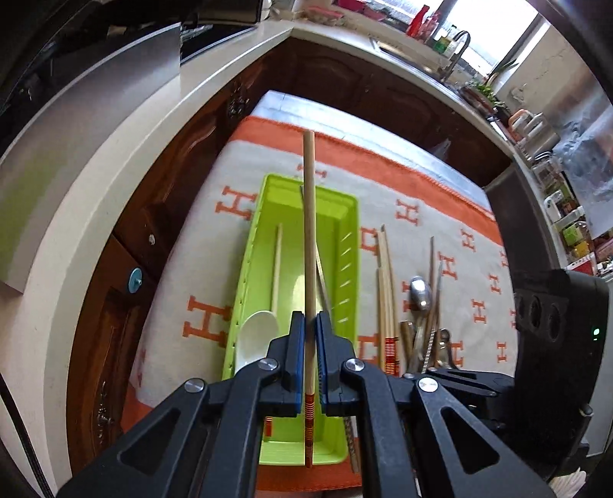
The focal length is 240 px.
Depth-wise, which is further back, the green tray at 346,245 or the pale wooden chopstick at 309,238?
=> The green tray
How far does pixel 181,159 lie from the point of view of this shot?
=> About 321 mm
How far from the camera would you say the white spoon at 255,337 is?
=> About 210 mm
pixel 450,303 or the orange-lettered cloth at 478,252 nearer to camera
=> Pixel 450,303
